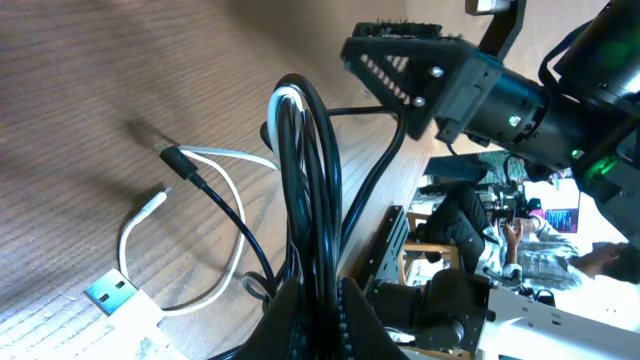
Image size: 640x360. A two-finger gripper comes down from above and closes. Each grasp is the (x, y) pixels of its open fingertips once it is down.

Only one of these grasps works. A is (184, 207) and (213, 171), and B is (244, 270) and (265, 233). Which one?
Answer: A

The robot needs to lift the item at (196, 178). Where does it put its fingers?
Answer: [[195, 205], [215, 181]]

